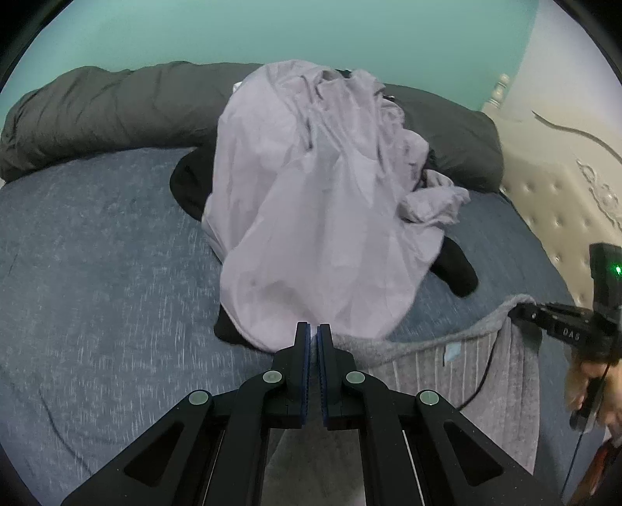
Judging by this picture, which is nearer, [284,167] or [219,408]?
[219,408]

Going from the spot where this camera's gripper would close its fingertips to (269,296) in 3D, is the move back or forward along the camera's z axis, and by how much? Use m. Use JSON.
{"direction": "forward", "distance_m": 0.086}

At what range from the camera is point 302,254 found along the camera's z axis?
22.3cm

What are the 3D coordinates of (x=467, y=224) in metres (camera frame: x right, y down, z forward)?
(0.430, -0.116, 0.549)

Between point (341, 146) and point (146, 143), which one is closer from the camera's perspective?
point (341, 146)

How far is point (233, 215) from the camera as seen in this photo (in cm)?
23.8

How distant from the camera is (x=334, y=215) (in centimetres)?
26.4

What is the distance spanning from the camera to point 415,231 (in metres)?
0.388

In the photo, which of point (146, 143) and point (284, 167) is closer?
point (284, 167)

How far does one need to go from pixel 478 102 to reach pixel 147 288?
4.379 ft

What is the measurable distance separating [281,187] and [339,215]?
0.079m

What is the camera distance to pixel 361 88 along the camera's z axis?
0.351 meters

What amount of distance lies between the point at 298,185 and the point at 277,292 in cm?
10.3

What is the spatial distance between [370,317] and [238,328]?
0.147 m

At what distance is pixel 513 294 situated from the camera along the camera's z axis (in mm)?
419

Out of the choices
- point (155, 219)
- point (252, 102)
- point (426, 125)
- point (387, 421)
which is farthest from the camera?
point (426, 125)

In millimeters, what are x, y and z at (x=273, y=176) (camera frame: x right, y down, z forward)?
(-37, -91, 230)

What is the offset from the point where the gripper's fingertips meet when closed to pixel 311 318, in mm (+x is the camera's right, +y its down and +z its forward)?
(2, 15, 99)

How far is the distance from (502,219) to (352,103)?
2.215 feet

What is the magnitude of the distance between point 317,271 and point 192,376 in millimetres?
167

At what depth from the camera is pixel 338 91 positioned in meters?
0.333

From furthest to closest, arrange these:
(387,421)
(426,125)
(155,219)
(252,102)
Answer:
1. (426,125)
2. (155,219)
3. (252,102)
4. (387,421)

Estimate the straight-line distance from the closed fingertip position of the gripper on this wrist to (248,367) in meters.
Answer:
0.130

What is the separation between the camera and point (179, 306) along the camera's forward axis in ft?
0.791

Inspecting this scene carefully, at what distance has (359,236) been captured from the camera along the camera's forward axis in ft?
0.898

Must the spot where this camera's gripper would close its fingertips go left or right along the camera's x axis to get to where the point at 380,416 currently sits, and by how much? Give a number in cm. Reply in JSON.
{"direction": "right", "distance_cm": 1.8}

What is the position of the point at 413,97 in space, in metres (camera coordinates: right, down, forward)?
(0.327, -0.536, 0.572)
